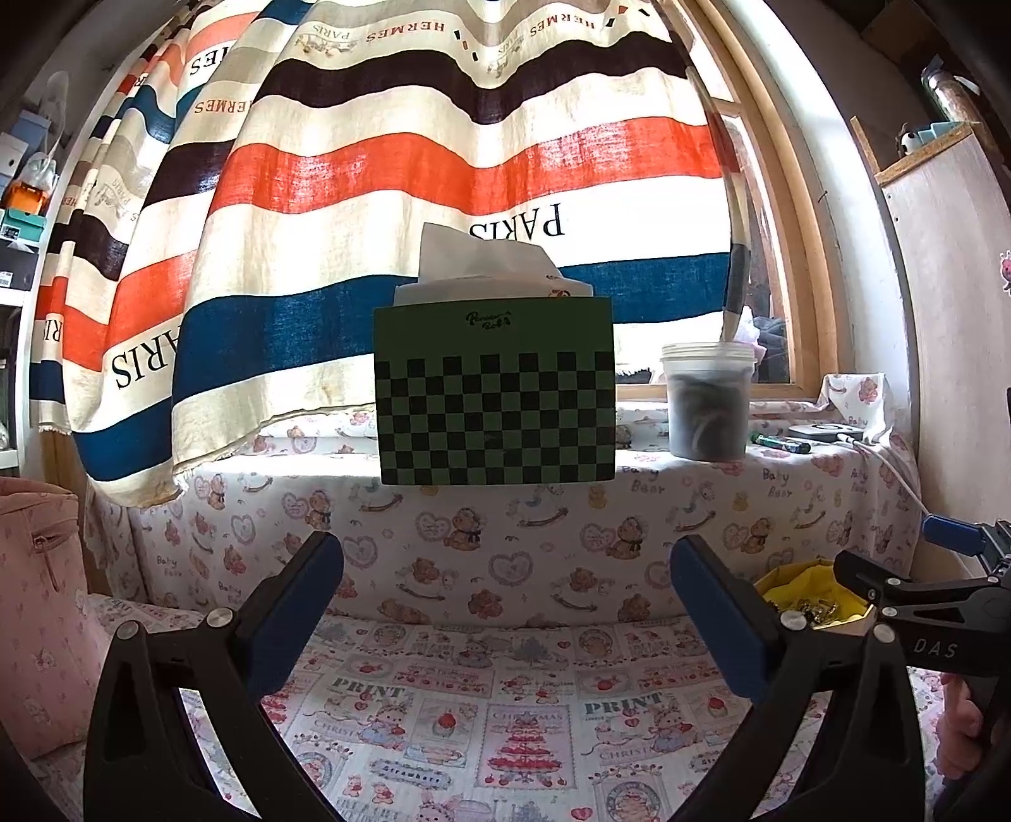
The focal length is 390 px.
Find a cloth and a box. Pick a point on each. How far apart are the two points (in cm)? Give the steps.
Cloth: at (272, 141), depth: about 22.2 cm
Box: at (490, 392), depth: about 26.5 cm
Gap in the image plane: about 29.0 cm
Depth gap = 26.5 - 22.2 = 4.3 cm
Total distance = sqrt(gap in the image plane^2 + depth gap^2) = sqrt(29.0^2 + 4.3^2) = 29.3 cm
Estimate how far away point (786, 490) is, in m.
0.273
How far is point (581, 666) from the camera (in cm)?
24.5
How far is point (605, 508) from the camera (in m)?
0.290
